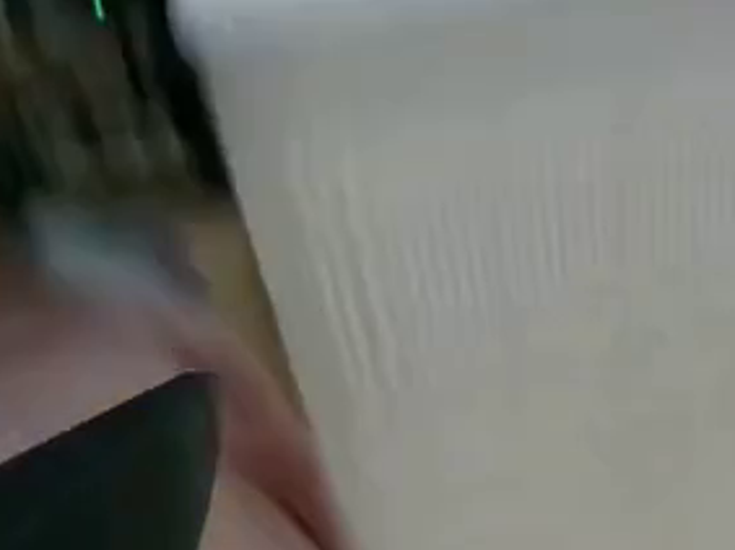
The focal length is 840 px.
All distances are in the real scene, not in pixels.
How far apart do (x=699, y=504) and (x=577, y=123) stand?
4.87 inches

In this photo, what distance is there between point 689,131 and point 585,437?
3.22 inches

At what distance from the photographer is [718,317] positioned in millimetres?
209

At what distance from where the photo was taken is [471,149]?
176 millimetres

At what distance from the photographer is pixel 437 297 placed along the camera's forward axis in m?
0.189

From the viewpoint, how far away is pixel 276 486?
27.6 cm

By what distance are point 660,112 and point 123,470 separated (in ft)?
0.472

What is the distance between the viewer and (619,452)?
0.720 feet

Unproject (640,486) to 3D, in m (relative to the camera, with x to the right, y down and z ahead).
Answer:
(0.075, 0.058, 0.226)

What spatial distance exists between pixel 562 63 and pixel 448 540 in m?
0.124

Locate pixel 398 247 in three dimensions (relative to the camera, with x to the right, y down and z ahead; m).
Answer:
(0.007, -0.006, 0.182)

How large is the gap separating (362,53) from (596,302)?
82mm

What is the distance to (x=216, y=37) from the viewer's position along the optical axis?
15.6cm

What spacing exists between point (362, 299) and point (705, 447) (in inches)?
4.35

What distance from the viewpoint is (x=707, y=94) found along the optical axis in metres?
0.182

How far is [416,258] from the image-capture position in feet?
0.605

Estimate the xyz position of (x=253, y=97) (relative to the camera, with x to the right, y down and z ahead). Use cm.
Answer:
(-2.1, -3.4, 16.2)

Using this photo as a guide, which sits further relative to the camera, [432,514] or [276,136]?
[432,514]

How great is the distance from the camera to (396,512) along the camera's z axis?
0.697 ft
